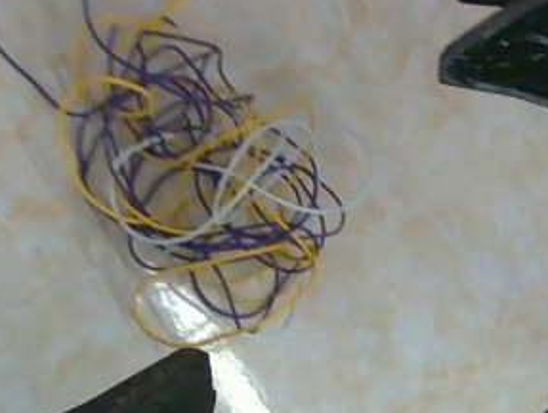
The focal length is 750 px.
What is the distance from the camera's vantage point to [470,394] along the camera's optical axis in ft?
1.390

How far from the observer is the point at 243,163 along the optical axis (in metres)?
0.394

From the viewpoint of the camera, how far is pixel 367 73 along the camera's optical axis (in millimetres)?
446

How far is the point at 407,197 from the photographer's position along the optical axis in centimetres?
43.7

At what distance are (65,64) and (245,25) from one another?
0.098 meters

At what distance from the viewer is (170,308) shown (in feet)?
1.173

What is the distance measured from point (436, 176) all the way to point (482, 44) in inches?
8.07

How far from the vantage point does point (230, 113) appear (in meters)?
0.397

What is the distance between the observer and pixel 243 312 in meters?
0.373

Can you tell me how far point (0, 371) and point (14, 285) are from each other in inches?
1.41

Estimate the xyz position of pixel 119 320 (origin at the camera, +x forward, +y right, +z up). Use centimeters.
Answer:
(34.6, -6.8, -5.1)

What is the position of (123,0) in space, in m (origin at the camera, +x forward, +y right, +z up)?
(0.386, -0.071, 0.098)

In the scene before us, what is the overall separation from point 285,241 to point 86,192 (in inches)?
3.91

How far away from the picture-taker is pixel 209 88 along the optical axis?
0.395m

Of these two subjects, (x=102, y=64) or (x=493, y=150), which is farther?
(x=493, y=150)

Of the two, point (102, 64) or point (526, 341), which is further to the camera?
point (526, 341)

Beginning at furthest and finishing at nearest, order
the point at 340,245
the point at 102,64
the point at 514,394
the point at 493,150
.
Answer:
the point at 493,150
the point at 514,394
the point at 340,245
the point at 102,64

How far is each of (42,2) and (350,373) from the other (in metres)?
0.232

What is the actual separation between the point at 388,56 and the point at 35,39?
0.200m

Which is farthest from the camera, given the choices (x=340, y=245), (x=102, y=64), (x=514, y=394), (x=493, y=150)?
(x=493, y=150)

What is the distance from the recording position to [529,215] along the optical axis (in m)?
0.481

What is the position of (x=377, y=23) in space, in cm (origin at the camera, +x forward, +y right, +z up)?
(45.8, 6.4, 11.0)

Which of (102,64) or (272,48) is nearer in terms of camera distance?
(102,64)
